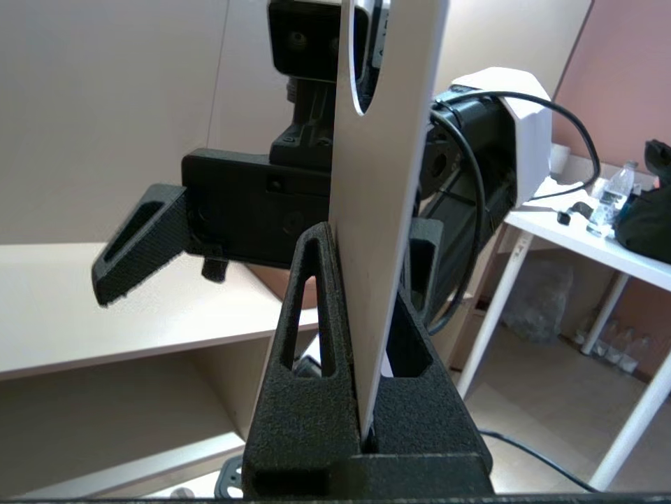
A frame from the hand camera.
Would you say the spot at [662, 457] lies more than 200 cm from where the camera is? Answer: no
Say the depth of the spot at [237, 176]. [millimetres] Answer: 195
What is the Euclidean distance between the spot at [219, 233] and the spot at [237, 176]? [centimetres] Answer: 3.0
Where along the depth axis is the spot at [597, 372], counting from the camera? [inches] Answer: 74.0
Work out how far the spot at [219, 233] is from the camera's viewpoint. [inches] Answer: 8.2
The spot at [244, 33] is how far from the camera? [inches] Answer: 41.2
